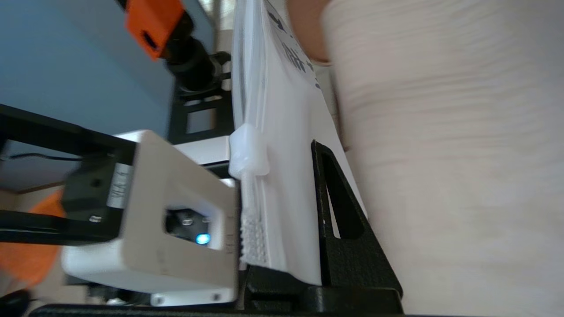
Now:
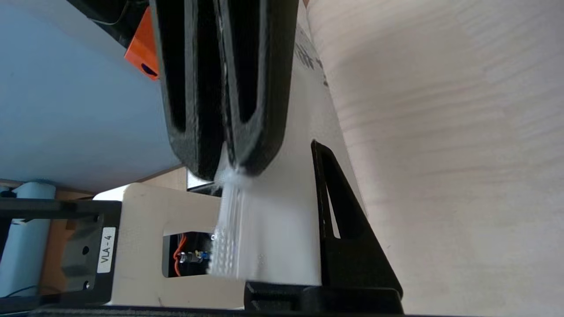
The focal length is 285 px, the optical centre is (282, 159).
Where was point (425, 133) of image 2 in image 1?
[432, 110]
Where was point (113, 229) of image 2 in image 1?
[127, 166]
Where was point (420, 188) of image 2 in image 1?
[429, 151]
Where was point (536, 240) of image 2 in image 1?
[519, 186]
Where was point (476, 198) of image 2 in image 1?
[474, 158]
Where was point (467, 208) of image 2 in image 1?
[467, 165]
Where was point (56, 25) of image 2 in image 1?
out of view
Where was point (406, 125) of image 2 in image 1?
[415, 103]
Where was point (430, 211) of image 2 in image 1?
[438, 168]
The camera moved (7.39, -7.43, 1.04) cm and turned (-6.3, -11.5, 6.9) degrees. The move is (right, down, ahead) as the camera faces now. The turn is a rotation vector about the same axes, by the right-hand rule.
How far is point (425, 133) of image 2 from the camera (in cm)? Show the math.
Same point in image 1: (432, 110)
Lens distortion: small
Without the rotation = (432, 110) rotated by (6.3, 11.5, -6.9) degrees = (511, 42)
Disparity in y = 42 - 133 = -91 px
Pixels from centre = 42 - 159 = -117 px
Depth = (focal length · move down - pixels from centre · move ahead) / disparity = (285 · (-7.43) - (-117) · 1.04) / (-91) = (-2117.55 - (-121.68)) / (-91) = -1995.87 / (-91) = 21.9 cm
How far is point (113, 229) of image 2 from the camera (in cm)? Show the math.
Same point in image 1: (127, 166)
Lens distortion: small
Without the rotation = (127, 166) rotated by (6.3, 11.5, -6.9) degrees = (195, 149)
Disparity in x = 195 - 113 = 82 px
Pixels from centre = 195 - 282 = -87 px
Depth = (focal length · move right - pixels from centre · move ahead) / disparity = (285 · 7.39 - (-87) · 1.04) / 82 = (2106.15 - (-90.48)) / 82 = 2196.63 / 82 = 26.8 cm
